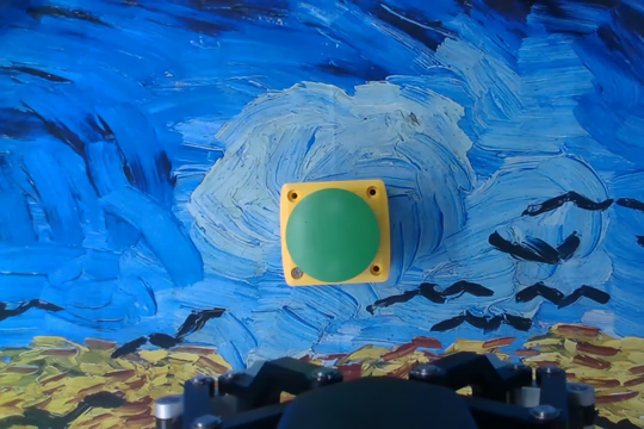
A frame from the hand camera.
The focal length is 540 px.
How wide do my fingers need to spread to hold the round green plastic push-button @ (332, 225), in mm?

Probably around 58 mm.

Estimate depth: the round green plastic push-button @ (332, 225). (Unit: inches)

Somewhere near 13.3 in.

